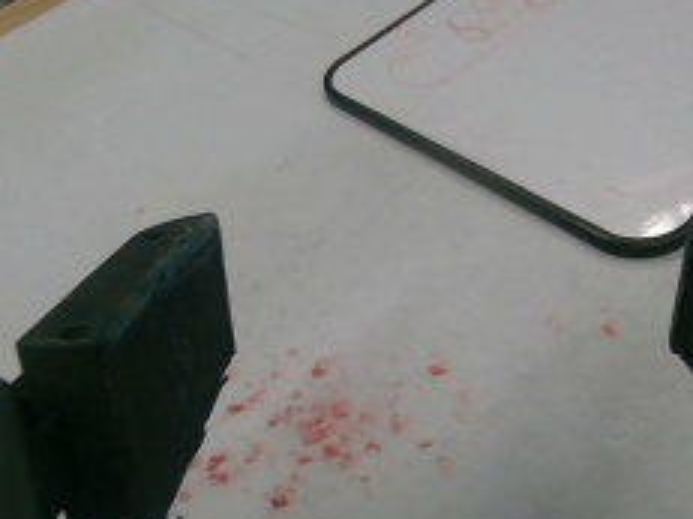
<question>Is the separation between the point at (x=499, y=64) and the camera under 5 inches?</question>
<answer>no</answer>
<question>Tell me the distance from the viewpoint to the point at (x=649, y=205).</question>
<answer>7.1 inches</answer>
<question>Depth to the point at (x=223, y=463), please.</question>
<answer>6.6 inches</answer>
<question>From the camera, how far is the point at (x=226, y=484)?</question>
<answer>6.4 inches</answer>
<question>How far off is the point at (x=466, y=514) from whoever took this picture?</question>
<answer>5.5 inches</answer>
